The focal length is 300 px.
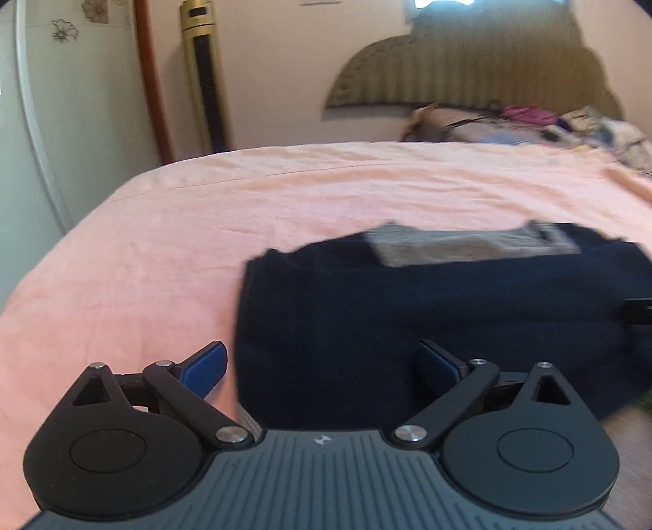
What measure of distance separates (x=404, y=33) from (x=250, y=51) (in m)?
0.64

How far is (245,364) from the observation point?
0.506ft

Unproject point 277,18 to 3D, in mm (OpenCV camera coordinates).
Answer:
(-174, -1016, 895)

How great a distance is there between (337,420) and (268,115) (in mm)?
1276

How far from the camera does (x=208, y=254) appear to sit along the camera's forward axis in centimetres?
26.3

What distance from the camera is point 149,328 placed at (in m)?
0.19

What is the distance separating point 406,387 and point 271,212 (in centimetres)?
23.9

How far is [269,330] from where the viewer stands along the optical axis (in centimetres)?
17.0

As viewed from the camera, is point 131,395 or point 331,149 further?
point 331,149

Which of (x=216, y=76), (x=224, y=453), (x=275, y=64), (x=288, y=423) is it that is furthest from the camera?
(x=275, y=64)

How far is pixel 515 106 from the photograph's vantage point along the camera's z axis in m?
1.07

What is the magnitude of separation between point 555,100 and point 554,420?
183.0cm

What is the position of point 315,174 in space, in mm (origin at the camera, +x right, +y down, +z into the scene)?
(-8, -130, 390)

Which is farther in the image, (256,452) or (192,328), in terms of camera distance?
(192,328)

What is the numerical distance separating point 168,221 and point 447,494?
0.36m

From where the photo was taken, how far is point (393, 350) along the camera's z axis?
0.492 feet

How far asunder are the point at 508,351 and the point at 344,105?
1239mm

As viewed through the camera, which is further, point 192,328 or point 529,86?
point 529,86

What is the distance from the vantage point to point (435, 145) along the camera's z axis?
1.693 feet

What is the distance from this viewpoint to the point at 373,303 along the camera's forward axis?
0.18 metres

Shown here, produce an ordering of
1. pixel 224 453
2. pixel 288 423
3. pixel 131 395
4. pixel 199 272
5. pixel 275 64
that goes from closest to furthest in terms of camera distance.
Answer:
1. pixel 224 453
2. pixel 131 395
3. pixel 288 423
4. pixel 199 272
5. pixel 275 64

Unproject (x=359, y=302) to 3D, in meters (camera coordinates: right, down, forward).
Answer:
(0.023, 0.018, 0.181)

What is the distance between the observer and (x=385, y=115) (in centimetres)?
117.4
